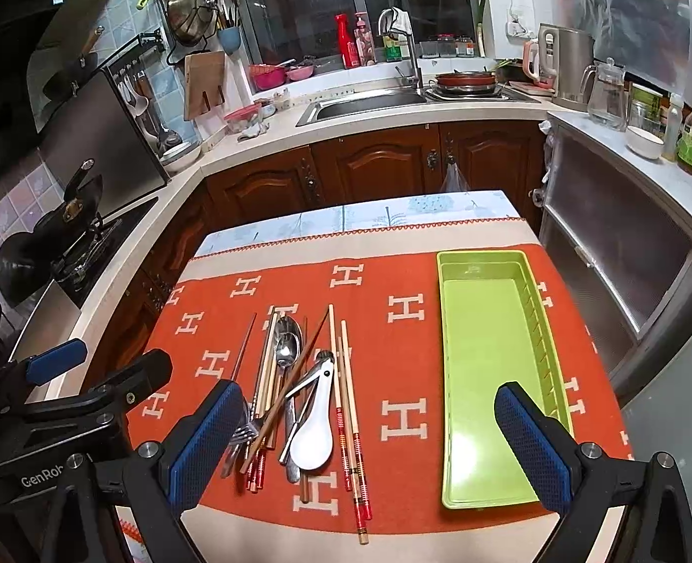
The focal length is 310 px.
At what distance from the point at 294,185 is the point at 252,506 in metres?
0.83

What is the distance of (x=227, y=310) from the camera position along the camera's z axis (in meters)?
0.47

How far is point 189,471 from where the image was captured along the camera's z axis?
0.07 m

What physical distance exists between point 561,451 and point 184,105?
1.12m

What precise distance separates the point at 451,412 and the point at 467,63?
4.615ft

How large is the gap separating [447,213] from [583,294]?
1.863 ft

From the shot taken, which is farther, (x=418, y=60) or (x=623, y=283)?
(x=418, y=60)

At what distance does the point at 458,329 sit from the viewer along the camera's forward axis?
1.129 feet

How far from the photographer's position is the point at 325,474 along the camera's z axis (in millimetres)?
258

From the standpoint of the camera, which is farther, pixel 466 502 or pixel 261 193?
pixel 261 193

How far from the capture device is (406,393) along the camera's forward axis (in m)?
0.30

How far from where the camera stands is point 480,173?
853 millimetres

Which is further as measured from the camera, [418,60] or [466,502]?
[418,60]

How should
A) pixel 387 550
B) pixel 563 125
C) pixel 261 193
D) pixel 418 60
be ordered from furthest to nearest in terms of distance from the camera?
1. pixel 418 60
2. pixel 261 193
3. pixel 563 125
4. pixel 387 550

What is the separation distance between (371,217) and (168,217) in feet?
1.64

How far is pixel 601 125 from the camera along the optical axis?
0.56m

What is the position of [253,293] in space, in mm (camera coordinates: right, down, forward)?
(-150, 17, 480)

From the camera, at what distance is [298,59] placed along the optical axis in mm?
1111

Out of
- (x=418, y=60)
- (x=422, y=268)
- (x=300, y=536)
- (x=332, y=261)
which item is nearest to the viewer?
(x=300, y=536)

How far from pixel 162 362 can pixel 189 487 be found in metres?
0.09

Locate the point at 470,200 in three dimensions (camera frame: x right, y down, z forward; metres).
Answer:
(0.239, -0.159, 0.547)

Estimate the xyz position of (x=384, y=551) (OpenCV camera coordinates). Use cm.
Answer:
(2.9, 23.6, 19.0)

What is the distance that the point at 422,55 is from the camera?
107.0 cm
